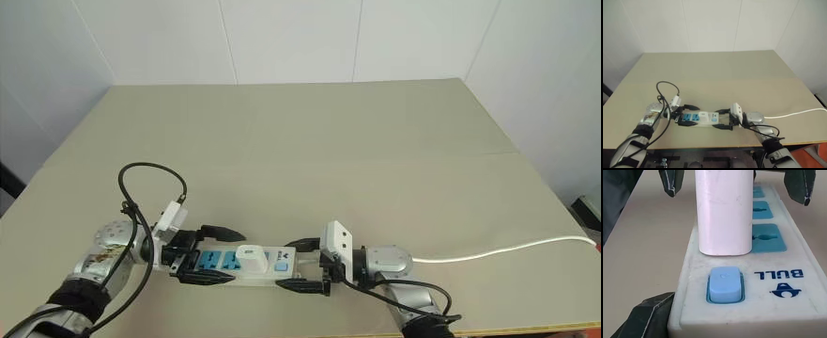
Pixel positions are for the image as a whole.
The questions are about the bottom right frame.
In the real world, how wide is the blue switch near x=723, y=284?
Answer: 1.2 cm
From where this photo was taken, how far away is the blue switch near x=723, y=284?
A) 8.9 cm
B) 32.3 cm
C) 13.7 cm
D) 21.0 cm
Answer: A
